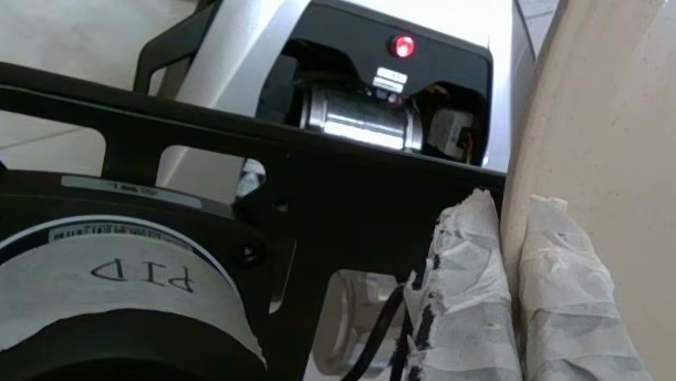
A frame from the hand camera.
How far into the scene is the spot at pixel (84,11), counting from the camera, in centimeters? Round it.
roughly 109 cm
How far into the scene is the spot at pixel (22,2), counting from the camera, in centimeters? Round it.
roughly 106 cm
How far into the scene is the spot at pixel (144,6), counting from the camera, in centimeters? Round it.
roughly 111 cm
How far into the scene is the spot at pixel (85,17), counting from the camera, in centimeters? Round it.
roughly 109 cm
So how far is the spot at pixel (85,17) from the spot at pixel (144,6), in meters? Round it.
roughly 0.08 m
